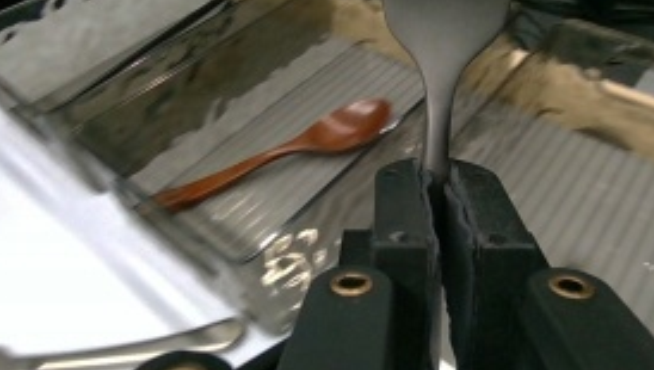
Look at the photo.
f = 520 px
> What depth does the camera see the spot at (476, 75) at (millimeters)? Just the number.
359
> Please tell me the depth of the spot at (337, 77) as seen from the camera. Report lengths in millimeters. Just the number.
436
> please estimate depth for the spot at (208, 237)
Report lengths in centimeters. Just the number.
34.2
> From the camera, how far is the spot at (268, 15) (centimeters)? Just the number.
40.4
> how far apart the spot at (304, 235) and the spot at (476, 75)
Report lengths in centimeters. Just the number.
18.6
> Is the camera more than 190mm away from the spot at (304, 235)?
yes
